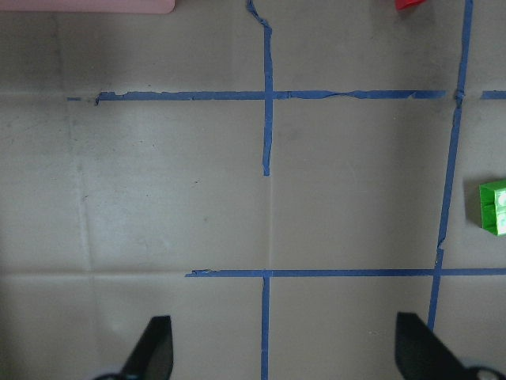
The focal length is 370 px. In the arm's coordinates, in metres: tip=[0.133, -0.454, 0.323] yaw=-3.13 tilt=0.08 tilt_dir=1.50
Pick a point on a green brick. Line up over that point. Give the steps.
Green brick: at (493, 207)
Where the gripper would land: (265, 192)
Error right in the image ≈ 0.289 m
Error up in the image ≈ -0.021 m
Image right, in the arm's axes = (cos(yaw), sin(yaw)) = (cos(-3.13), sin(-3.13)) = (-1.000, -0.012)
Image up, in the arm's axes = (-sin(yaw), cos(yaw)) = (0.012, -1.000)
Move = error right · image right + error up · image up = 0.289 · (-1.000, -0.012) + (-0.021) · (0.012, -1.000) = (-0.289, 0.018) m
New position = tip + move = (0.133, -0.454) + (-0.289, 0.018) = (-0.156, -0.436) m
Distance to move = √((-0.289)² + 0.018²) = 0.290 m
Lined up to begin with (within 0.02 m)? 0.290 ≥ 0.02, so no
